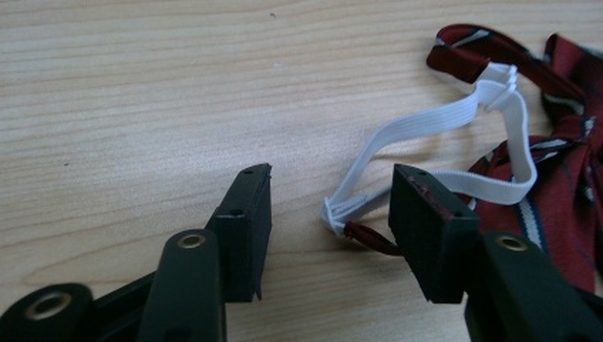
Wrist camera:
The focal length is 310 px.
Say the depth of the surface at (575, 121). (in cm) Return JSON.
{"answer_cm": 13.1}
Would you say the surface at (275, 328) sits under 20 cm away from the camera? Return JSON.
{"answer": true}
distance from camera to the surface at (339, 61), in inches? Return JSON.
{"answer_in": 5.7}
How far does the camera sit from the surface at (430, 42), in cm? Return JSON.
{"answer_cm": 15.6}
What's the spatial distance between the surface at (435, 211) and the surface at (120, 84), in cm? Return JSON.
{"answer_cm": 13.0}
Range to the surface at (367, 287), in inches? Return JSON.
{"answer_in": 4.4}
